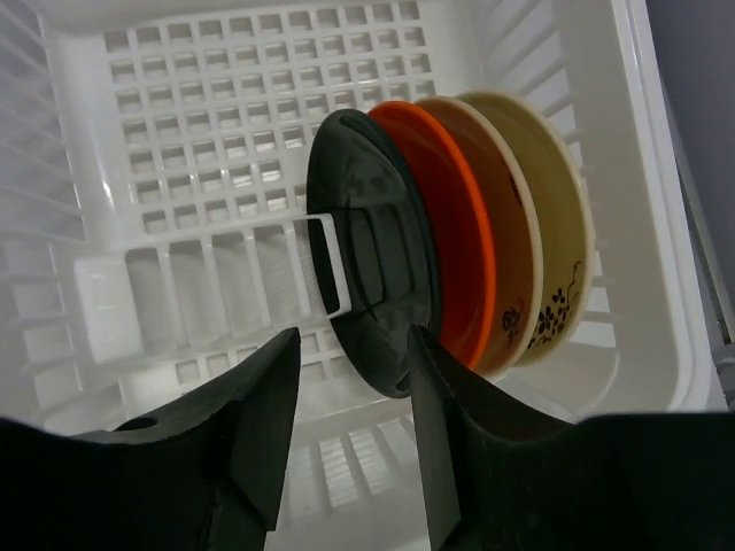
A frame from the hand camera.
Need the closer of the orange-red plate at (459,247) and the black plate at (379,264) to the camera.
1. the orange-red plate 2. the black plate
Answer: 1
